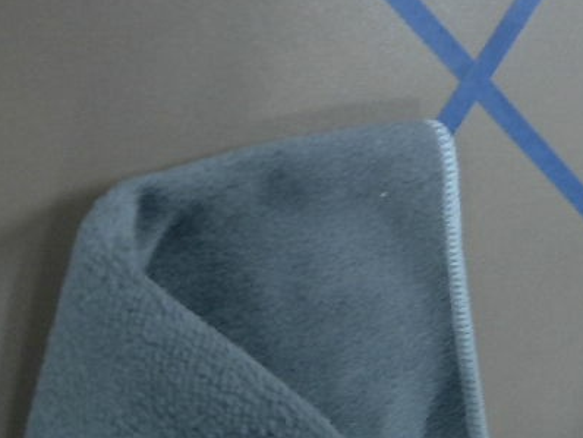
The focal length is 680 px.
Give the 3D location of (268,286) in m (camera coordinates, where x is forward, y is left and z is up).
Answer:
(0.213, 0.007, -0.021)

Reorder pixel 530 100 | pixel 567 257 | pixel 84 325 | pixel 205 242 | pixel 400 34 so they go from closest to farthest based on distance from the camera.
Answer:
pixel 84 325, pixel 205 242, pixel 400 34, pixel 530 100, pixel 567 257

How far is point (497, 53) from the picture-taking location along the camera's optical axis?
9.82 inches

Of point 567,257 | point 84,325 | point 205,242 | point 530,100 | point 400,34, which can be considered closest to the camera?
point 84,325

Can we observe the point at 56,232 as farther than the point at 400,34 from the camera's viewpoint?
No

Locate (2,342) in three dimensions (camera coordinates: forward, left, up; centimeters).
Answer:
(19.2, 7.9, -3.3)

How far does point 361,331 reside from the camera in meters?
0.230

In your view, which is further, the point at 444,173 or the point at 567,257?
the point at 567,257

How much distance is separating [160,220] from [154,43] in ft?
0.169

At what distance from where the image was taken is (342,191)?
0.218 meters

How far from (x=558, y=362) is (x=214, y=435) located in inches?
6.56

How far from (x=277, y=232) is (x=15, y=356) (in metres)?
0.081

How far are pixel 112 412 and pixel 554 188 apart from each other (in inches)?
7.40

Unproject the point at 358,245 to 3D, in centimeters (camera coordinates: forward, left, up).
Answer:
(22.4, -2.2, -0.9)

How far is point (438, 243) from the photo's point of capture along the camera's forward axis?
236mm

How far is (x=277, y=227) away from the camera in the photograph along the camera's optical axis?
21.1cm

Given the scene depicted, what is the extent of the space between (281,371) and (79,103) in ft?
0.333

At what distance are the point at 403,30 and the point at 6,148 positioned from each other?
0.435 feet

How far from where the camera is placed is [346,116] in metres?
0.226

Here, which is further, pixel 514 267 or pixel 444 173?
pixel 514 267

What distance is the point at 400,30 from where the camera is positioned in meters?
0.230

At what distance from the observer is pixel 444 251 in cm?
23.7

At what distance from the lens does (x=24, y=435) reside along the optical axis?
18.8 centimetres
